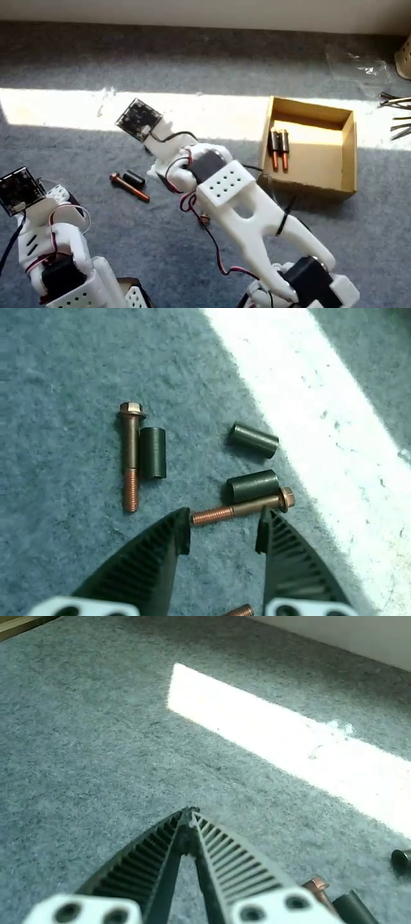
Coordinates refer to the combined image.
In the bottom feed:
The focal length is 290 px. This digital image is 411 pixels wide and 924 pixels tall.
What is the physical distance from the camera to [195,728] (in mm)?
311

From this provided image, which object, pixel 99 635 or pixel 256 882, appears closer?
pixel 256 882

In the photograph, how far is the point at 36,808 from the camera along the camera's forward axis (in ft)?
0.806

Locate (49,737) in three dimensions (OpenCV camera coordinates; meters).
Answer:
(-0.158, -0.033, 0.295)

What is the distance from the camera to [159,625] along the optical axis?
1.460 ft

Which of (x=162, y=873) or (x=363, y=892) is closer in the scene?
(x=162, y=873)

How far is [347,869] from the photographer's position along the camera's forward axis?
0.223 m

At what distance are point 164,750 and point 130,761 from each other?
35 millimetres

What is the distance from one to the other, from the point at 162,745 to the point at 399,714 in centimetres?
27.6

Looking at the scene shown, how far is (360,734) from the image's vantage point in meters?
0.315

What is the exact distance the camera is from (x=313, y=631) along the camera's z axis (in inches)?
17.00

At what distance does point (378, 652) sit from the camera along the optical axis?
40.4 centimetres

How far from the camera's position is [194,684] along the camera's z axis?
358 mm

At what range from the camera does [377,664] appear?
0.401 m

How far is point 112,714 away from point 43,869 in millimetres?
171

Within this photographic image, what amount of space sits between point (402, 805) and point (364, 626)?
26.5 centimetres

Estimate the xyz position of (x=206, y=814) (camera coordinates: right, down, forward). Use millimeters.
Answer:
(1, 38, 247)

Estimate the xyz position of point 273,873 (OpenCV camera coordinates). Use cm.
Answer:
(2.1, 3.2, 8.8)

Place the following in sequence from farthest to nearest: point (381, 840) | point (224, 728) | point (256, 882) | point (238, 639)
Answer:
point (238, 639) → point (224, 728) → point (381, 840) → point (256, 882)

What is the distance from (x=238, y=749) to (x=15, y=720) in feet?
0.781

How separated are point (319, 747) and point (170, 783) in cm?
15.9

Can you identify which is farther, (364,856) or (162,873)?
(364,856)

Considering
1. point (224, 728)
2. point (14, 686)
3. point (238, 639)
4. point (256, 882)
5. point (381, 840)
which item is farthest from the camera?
point (238, 639)
